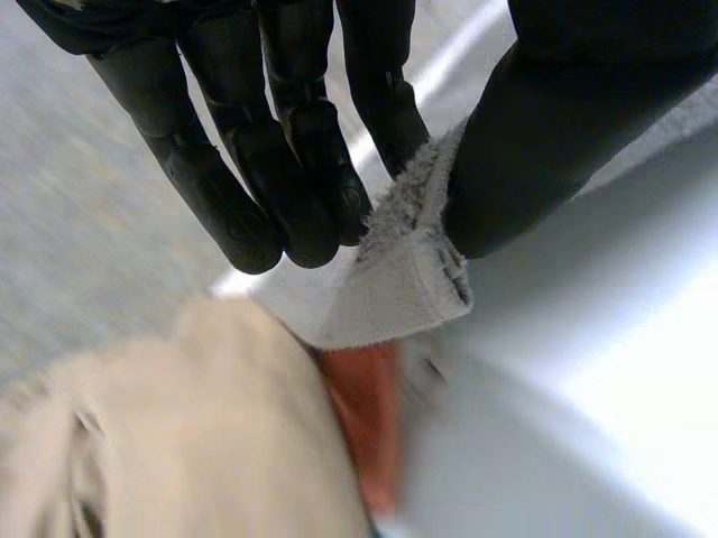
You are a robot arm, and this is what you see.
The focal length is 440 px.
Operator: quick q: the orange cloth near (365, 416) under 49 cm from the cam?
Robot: Yes.
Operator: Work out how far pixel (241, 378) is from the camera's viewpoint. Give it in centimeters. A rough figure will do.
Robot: 23
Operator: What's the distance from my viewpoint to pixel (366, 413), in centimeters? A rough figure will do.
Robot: 23
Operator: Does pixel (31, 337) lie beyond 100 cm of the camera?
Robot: No.
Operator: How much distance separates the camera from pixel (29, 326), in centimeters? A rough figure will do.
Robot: 52
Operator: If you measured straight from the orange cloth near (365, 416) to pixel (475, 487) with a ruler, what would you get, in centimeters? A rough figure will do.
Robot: 7
